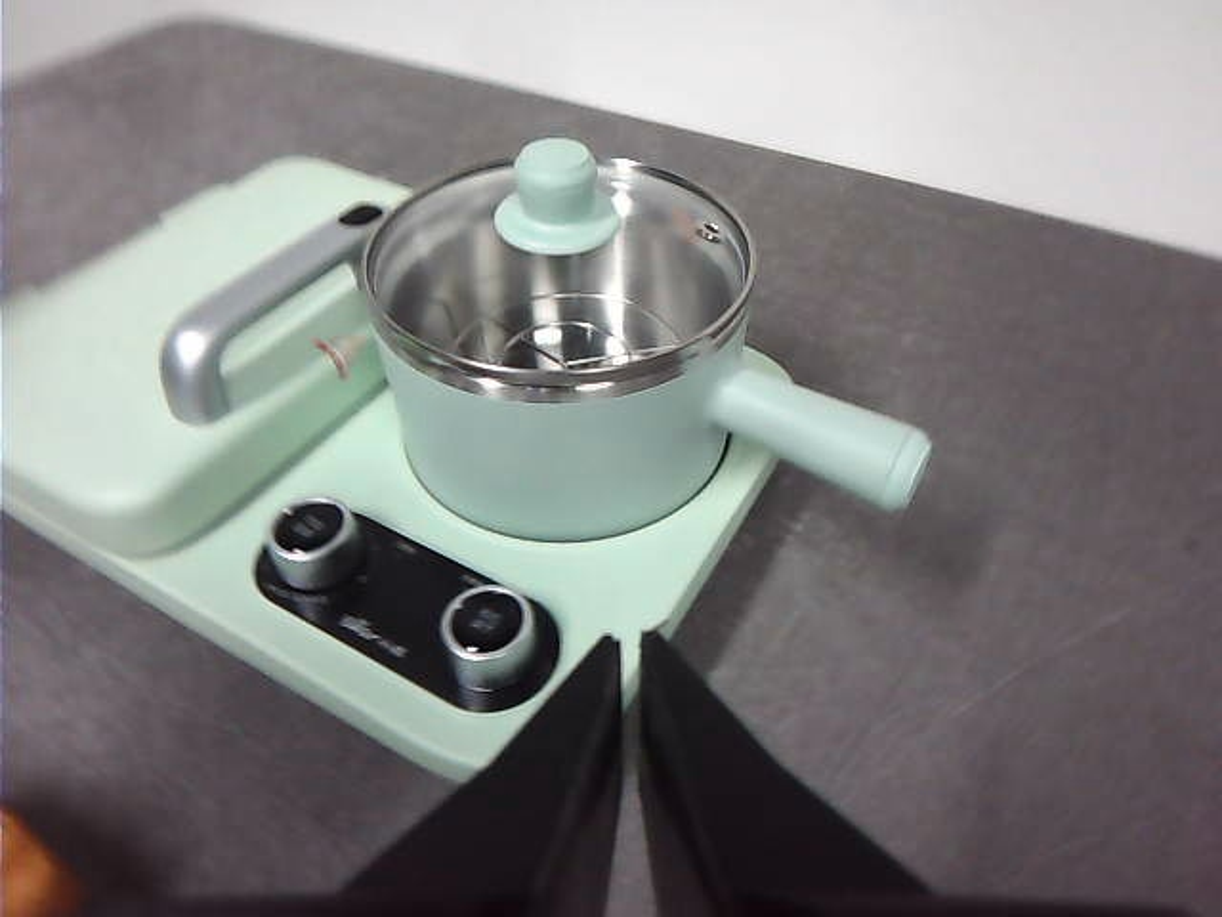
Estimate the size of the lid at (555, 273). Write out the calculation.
Real span ≈ 15.7 cm
Opposite edges: (374, 323), (739, 224)
Apparent span = √((739 - 374)² + (323 - 224)²) = 378 px
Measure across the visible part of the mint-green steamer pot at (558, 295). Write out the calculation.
Real span ≈ 15.7 cm
Opposite edges: (625, 161), (660, 516)
Apparent span = √((660 - 625)² + (516 - 161)²) = 357 px
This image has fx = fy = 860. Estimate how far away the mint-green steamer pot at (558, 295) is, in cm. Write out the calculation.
Depth = focal length · real span / apparent span = 860 · 15.7 / 357 = 37.8 cm
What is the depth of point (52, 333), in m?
0.402
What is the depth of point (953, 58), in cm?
62.8
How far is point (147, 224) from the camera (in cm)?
63.0
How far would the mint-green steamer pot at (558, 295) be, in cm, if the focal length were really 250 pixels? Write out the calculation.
Depth = focal length · real span / apparent span = 250 · 15.7 / 357 = 11.0 cm
